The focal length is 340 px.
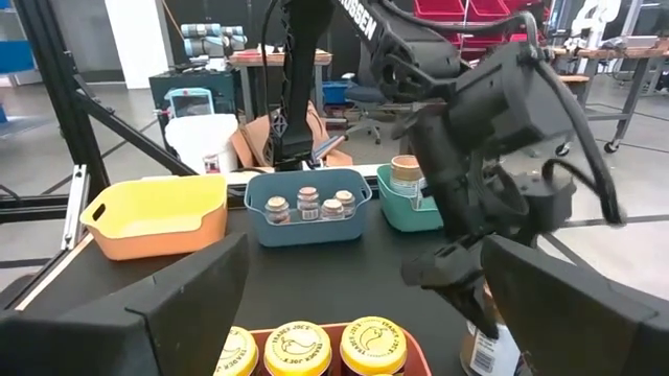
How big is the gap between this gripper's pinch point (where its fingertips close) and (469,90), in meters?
0.21

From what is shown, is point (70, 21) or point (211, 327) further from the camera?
point (70, 21)

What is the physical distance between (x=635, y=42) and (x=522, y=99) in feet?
13.87

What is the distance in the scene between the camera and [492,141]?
0.866 feet

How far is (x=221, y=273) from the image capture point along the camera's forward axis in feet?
0.28

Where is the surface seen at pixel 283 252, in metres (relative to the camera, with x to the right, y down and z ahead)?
(-0.083, 0.101, 0.541)

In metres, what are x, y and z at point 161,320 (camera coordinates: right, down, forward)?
(-0.032, 0.024, 0.062)

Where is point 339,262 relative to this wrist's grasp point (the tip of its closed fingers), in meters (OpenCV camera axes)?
(-0.005, 0.094, 0.409)

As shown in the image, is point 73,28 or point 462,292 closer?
point 462,292

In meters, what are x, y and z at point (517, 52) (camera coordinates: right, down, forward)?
(0.132, -0.099, 0.244)

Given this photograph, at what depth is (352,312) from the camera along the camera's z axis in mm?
426

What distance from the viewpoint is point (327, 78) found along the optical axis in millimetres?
3857

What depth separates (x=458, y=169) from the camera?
11.86 inches

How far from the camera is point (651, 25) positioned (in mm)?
3298

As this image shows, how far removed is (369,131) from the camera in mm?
3997

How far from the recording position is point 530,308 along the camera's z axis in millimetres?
83

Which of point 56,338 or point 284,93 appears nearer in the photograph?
point 56,338

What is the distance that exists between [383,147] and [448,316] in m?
3.16

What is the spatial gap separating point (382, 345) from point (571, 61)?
4.15 metres

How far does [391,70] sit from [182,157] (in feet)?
7.25

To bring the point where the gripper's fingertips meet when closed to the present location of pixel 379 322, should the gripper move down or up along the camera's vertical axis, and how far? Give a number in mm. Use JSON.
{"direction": "down", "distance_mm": 89}

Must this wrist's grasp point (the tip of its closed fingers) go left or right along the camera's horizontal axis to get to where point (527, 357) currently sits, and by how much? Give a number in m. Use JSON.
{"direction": "right", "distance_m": 0.039}

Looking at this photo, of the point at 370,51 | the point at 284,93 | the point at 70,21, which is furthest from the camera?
the point at 70,21

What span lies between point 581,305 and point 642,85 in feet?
14.70

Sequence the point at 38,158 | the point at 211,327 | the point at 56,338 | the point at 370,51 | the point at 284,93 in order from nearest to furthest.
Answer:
the point at 56,338, the point at 211,327, the point at 370,51, the point at 284,93, the point at 38,158

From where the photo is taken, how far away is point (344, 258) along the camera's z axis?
1.727 ft

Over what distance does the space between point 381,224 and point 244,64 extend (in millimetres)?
2336
